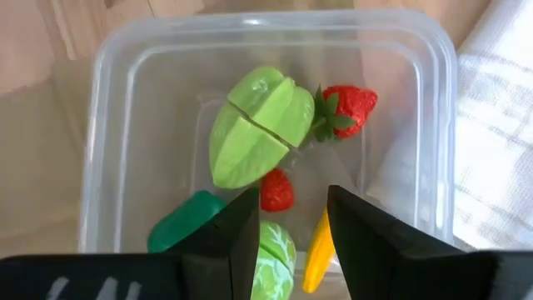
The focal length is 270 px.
> A speaker who always confuses left and right asks for 'the right one' of the strawberry seen at (350, 105) and the split green fruit seen at (259, 125) in this picture. Which do they actually want, the split green fruit seen at (259, 125) or the strawberry seen at (350, 105)?
the split green fruit
> Which direction, right or left, in the image should the split green fruit seen at (259, 125) be carried to place it onto the strawberry seen at (350, 105)?
right
